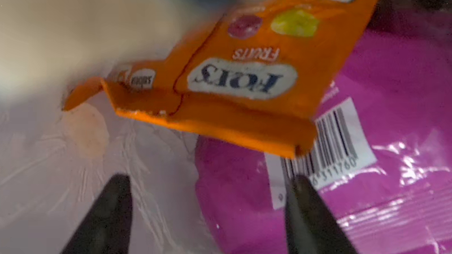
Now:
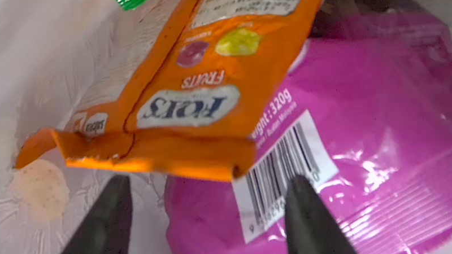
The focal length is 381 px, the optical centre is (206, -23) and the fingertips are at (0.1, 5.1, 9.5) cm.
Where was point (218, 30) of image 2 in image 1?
[273, 7]
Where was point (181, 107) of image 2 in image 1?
[233, 77]
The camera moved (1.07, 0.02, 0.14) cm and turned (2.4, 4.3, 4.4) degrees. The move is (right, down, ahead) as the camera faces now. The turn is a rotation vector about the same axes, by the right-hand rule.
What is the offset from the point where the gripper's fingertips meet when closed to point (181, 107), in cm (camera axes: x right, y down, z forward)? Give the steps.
Match in image 1: (233, 77)
Lens distortion: small
Corrected for the turn = (233, 77) rotated by (-2.4, -4.3, -4.4) degrees = (213, 93)
Parallax in x = 213 - 181 = 32 px
Pixels from centre = 213 - 206 = 7 px
Depth = (focal length * move right - pixels from centre * move ahead) / parallax = (381 * 1.07 - 7 * 0.14) / 32 = (407.67 - 0.98) / 32 = 406.69 / 32 = 12.7 cm
Right of the camera ~ -0.8 cm
Down from the camera ~ 4.1 cm
From the fingertips = (right, down, depth) - fingertips = (-0.8, 4.1, 12.7) - (0.1, 5.1, 9.5) = (-0.9, -1.0, 3.2) cm
Is that point where the fingertips would close? no
